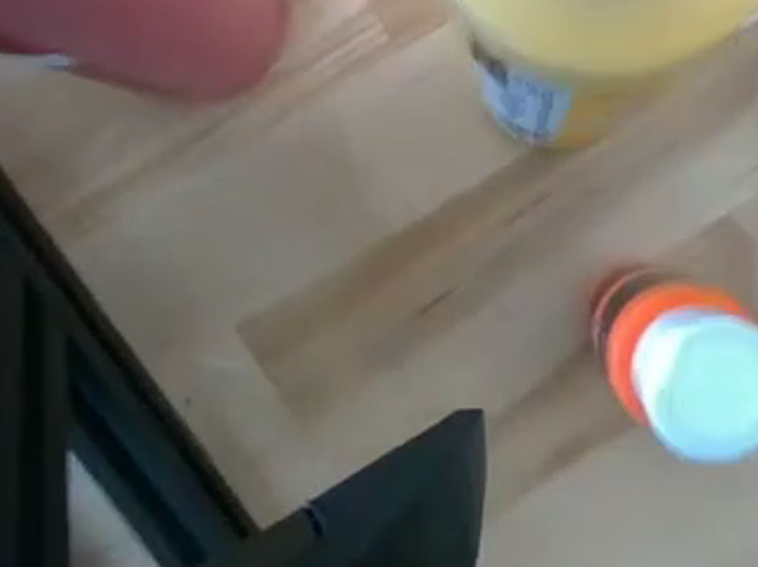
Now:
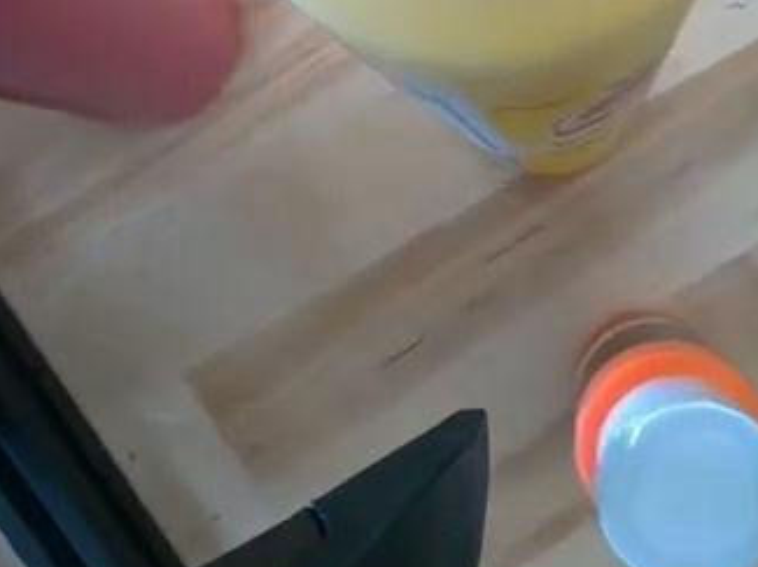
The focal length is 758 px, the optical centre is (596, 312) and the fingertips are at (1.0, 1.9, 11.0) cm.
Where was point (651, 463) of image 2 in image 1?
[690, 363]
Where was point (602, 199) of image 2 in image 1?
[604, 169]
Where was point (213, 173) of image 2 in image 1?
[261, 146]
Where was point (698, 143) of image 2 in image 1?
[686, 121]
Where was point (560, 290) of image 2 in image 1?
[570, 247]
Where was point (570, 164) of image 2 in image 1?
[583, 139]
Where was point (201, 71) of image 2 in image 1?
[255, 55]
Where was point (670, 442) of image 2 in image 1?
[702, 350]
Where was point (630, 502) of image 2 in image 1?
[675, 392]
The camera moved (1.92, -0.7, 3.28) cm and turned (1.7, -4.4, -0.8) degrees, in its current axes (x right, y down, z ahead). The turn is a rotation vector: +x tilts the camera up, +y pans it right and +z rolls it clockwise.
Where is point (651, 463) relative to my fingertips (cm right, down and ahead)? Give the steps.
Match in image 1: (690, 363)
Lens distortion: small
Corrected for the turn = (690, 363) rotated by (-1.7, 4.4, 0.8) degrees = (749, 388)
Shift in x = 749 − 651 = 98 px
Pixels from centre = 749 − 596 = 153 px
Depth = (focal length × move right − pixels from centre × move ahead) / shift = (758 × 1.92 − 153 × 3.28) / 98 = (1455.36 − 501.84) / 98 = 953.52 / 98 = 9.7 cm
Right of the camera = (x − centre x) × depth / focal length = (651 − 596) × 9.7 / 758 = 0.7 cm
Down from the camera = (y − centre y) × depth / focal length = (463 − 312) × 9.7 / 758 = 1.9 cm
From the fingertips = (right, down, depth) − fingertips = (0.7, 1.9, 9.7) − (1.0, 1.9, 11.0) = (-0.3, 0.0, -1.3) cm
Between the fingers? yes
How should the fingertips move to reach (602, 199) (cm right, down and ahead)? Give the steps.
Match in image 1: (604, 169)
Lens distortion: small
Corrected for the turn = (604, 169) rotated by (-1.7, 4.4, 0.8) degrees = (664, 192)
Shift in x = 664 − 602 = 62 px
Pixels from centre = 664 − 596 = 68 px
Depth = (focal length × move right − pixels from centre × move ahead) / shift = (758 × 1.92 − 68 × 3.28) / 62 = (1455.36 − 223.04) / 62 = 1232.32 / 62 = 19.9 cm
Right of the camera = (x − centre x) × depth / focal length = (602 − 596) × 19.9 / 758 = 0.2 cm
Down from the camera = (y − centre y) × depth / focal length = (199 − 312) × 19.9 / 758 = -3.0 cm
From the fingertips = (right, down, depth) − fingertips = (0.2, -3.0, 19.9) − (1.0, 1.9, 11.0) = (-0.8, -4.9, 8.9) cm
Between the fingers? no
